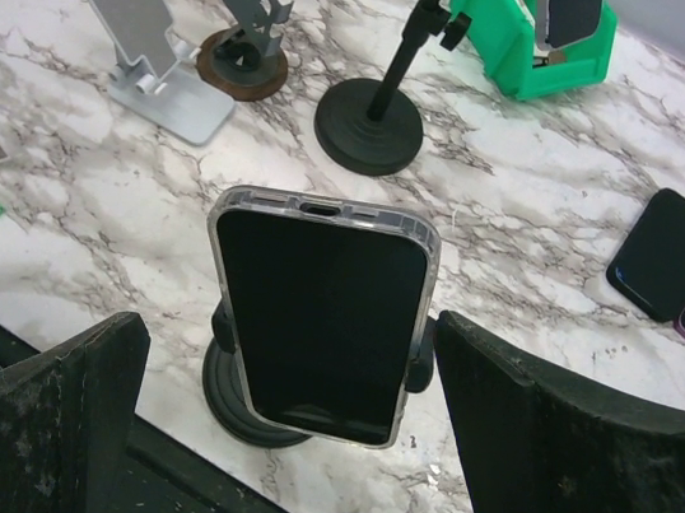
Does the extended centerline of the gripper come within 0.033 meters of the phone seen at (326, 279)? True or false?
True

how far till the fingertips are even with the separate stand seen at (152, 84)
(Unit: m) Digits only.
0.317

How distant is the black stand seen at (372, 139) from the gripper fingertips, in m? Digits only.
0.370

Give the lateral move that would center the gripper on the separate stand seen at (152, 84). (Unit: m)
left by 0.128

